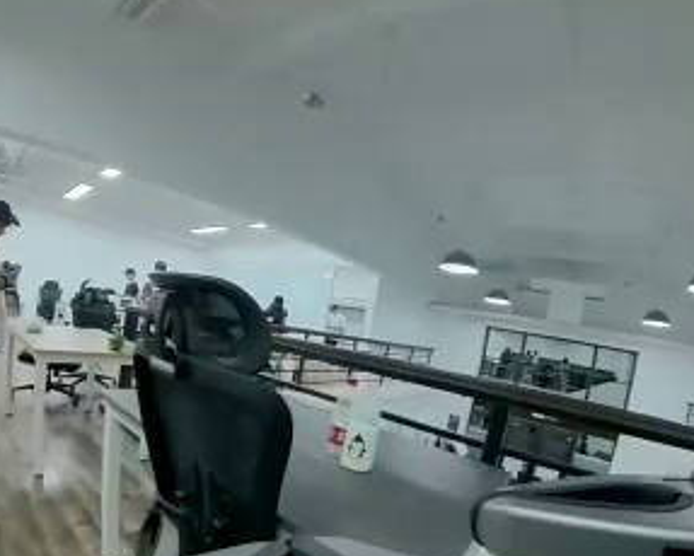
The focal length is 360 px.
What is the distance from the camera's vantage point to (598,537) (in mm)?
94

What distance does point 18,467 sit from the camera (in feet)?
4.535

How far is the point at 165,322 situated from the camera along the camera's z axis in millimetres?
572

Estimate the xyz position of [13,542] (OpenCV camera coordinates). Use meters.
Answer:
(-1.345, 1.021, 0.849)

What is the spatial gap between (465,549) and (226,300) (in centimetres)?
62.7

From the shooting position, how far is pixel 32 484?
4.238 feet

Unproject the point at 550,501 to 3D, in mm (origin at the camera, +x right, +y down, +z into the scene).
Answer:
(83, 83, 119)

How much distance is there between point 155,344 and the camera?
58.3cm

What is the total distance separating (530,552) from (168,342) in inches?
24.46

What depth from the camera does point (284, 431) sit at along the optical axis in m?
0.496

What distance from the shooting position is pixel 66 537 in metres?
1.023

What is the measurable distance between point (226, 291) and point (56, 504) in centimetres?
174.7

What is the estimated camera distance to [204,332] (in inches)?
23.91

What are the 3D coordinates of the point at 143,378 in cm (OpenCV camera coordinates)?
(-47.2, 22.2, 74.2)

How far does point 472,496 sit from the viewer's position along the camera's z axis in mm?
806
